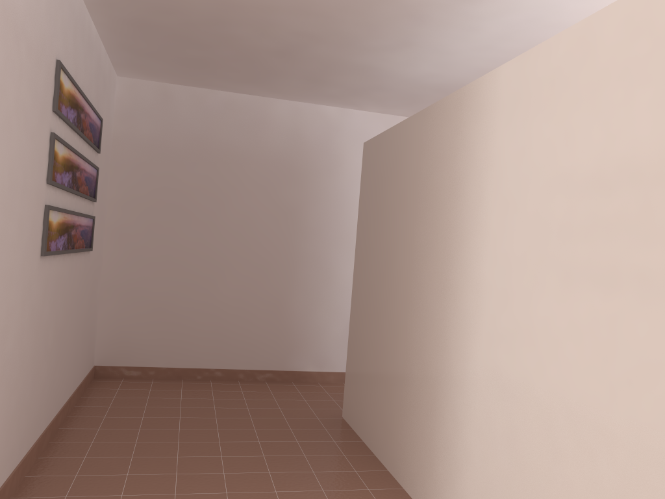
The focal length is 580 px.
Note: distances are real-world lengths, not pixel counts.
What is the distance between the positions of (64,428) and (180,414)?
74cm

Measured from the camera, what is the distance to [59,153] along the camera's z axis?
295 cm

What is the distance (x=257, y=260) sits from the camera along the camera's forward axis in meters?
5.07

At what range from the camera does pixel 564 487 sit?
176 centimetres

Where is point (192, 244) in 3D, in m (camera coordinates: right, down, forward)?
(-1.20, -0.04, 4.93)

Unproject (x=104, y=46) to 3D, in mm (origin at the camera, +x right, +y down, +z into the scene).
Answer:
(-1592, -1420, 4029)

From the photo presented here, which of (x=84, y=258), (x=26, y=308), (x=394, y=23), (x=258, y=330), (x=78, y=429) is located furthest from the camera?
(x=258, y=330)

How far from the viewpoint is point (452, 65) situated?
3853 mm

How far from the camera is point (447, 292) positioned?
266cm

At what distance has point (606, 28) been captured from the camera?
5.70 feet

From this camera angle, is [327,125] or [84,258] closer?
[84,258]

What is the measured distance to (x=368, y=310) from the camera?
3.78m

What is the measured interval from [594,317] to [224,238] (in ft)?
12.2

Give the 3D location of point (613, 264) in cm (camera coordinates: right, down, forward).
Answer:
(80, 4, 163)

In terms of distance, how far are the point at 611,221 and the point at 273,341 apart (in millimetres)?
3808

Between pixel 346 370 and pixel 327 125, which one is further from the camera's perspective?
pixel 327 125

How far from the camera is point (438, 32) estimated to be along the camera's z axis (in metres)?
3.31

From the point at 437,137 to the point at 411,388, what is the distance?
4.25 ft

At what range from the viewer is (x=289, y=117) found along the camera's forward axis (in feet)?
16.8

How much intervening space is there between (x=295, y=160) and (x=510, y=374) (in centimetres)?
342

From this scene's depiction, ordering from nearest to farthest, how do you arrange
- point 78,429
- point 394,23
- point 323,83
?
point 394,23 → point 78,429 → point 323,83

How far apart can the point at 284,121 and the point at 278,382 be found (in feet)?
7.59

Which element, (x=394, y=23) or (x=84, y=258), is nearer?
(x=394, y=23)
